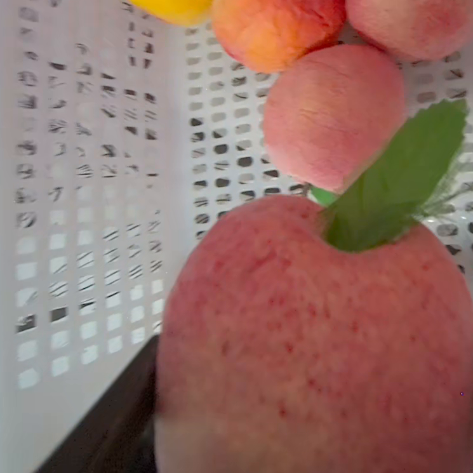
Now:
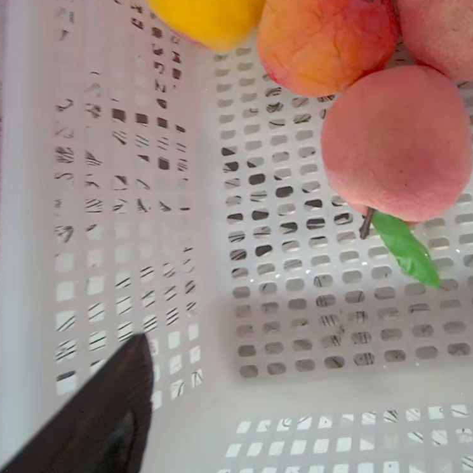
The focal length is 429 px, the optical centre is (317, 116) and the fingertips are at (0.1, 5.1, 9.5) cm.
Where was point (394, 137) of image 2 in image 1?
[318, 116]
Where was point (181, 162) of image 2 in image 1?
[150, 131]
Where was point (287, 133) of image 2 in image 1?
[249, 106]
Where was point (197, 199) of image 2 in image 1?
[165, 165]
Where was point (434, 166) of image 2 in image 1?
[356, 144]
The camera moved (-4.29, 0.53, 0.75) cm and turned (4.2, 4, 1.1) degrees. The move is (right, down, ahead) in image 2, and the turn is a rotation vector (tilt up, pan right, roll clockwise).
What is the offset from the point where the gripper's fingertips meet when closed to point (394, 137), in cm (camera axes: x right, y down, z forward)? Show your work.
In image 1: (318, 116)
Lens distortion: small
Corrected for the turn = (318, 116) rotated by (-4.2, -4, -1.1) degrees = (288, 148)
Disparity in x = 288 - 394 = -106 px
Pixels from centre = 288 - 317 = -29 px
Depth = (focal length · move right - pixels from centre · move ahead) / disparity = (429 · (-4.29) - (-29) · 0.75) / (-106) = (-1840.41 - (-21.75)) / (-106) = -1818.66 / (-106) = 17.2 cm
Right of the camera = (x - centre x) · depth / focal length = (394 - 317) · 17.2 / 429 = 3.1 cm
Down from the camera = (y - centre y) · depth / focal length = (137 - 116) · 17.2 / 429 = 0.8 cm
Offset = (right, down, depth) - fingertips = (3.1, 0.8, 17.2) - (0.1, 5.1, 9.5) = (3.0, -4.3, 7.7) cm
Between the fingers? no
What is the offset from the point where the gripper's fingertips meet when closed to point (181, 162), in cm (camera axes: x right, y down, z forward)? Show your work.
In image 1: (150, 131)
Lens distortion: small
Corrected for the turn = (150, 131) rotated by (-4.2, -4, -1.1) degrees = (114, 167)
Disparity in x = 114 - 181 = -67 px
Pixels from centre = 114 - 317 = -203 px
Depth = (focal length · move right - pixels from centre · move ahead) / disparity = (429 · (-4.29) - (-203) · 0.75) / (-67) = (-1840.41 - (-152.25)) / (-67) = -1688.16 / (-67) = 25.2 cm
Right of the camera ≈ -8.0 cm
Down from the camera ≈ 2.5 cm
Offset = (right, down, depth) - fingertips = (-8.0, 2.5, 25.2) - (0.1, 5.1, 9.5) = (-8.1, -2.6, 15.7) cm
Between the fingers? no
